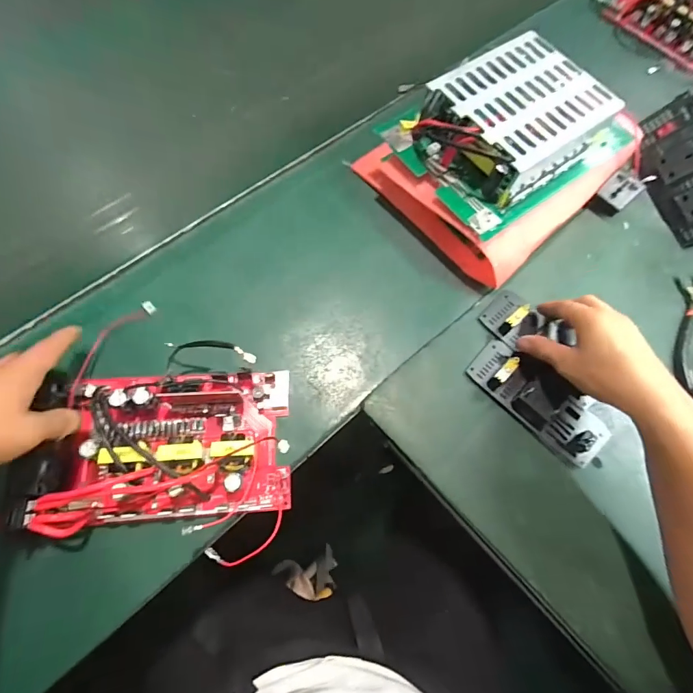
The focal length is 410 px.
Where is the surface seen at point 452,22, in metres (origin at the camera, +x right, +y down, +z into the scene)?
(0.192, -0.586, 0.739)

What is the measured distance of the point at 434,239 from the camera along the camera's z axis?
1.598 ft

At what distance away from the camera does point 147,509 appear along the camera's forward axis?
35.2 cm

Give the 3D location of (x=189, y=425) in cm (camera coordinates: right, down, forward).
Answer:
(-14.3, 7.2, 37.3)

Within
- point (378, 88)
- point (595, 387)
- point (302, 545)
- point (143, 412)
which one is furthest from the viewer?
point (302, 545)

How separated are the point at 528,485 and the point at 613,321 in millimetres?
169

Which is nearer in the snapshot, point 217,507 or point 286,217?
point 217,507

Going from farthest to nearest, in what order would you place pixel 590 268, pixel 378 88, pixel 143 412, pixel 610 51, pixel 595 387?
pixel 378 88 > pixel 610 51 > pixel 590 268 > pixel 143 412 > pixel 595 387

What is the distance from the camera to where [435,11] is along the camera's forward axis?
740 millimetres

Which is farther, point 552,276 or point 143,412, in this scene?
point 552,276

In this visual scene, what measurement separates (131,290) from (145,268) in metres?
0.029

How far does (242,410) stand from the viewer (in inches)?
15.62

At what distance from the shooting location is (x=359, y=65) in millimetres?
825

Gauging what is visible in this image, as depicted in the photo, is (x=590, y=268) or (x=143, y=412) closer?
(x=143, y=412)

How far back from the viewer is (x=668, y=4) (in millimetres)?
626

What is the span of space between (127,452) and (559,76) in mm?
566

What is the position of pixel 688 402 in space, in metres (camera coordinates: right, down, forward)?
(0.264, 0.043, 0.315)

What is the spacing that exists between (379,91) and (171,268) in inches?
25.77

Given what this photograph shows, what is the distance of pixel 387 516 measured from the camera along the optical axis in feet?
1.687

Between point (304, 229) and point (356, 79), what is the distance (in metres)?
0.537

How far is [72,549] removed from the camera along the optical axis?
0.342 metres

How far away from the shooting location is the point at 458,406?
0.413m

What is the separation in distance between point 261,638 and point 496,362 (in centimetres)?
40.6
